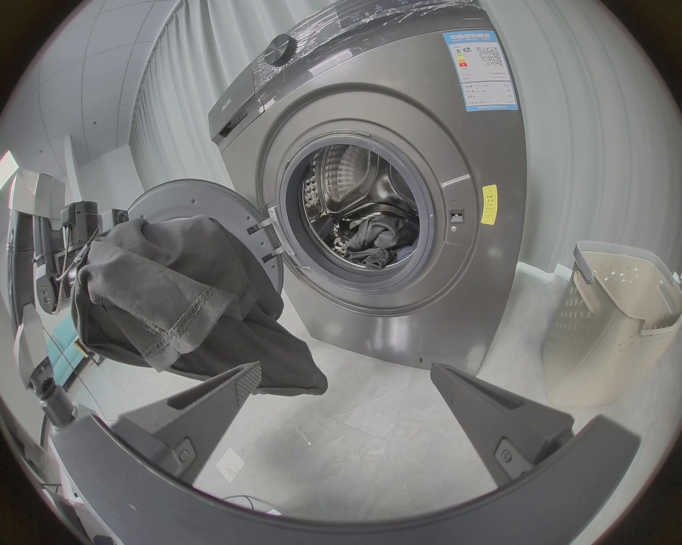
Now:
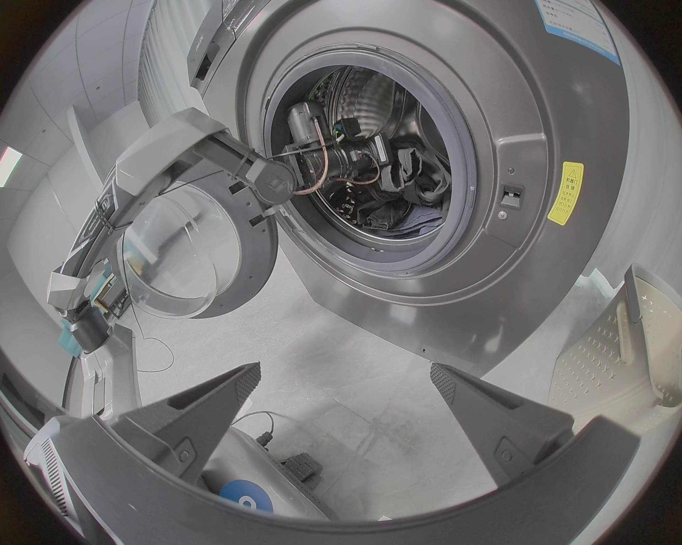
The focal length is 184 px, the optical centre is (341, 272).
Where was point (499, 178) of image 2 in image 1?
[447, 206]
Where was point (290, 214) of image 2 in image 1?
[296, 253]
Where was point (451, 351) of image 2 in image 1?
[444, 352]
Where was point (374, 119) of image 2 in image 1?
[352, 180]
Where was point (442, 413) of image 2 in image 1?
[450, 414]
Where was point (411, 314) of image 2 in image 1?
[404, 325]
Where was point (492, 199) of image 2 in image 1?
[445, 221]
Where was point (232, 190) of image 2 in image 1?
[249, 231]
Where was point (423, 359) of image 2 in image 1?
[422, 371]
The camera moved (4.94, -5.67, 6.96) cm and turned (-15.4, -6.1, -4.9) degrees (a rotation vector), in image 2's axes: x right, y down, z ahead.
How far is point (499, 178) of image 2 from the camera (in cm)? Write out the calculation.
Match in image 1: (447, 206)
Lens distortion: too large to triangulate
Depth by eye ≈ 11.7 cm
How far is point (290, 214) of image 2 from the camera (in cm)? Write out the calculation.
Match in image 1: (296, 253)
Lens distortion: small
With the camera's turn undone = (296, 253) rotated by (15.4, 6.1, 4.9) degrees = (318, 198)
Parallax in x = 318 - 290 = 28 px
Pixels from centre = 318 - 341 = -23 px
Depth = (focal length × move right - pixels from centre × move ahead) / parallax = (184 × 4.94 - (-23) × 6.96) / 28 = (908.96 - (-160.08)) / 28 = 1069.04 / 28 = 38.2 cm
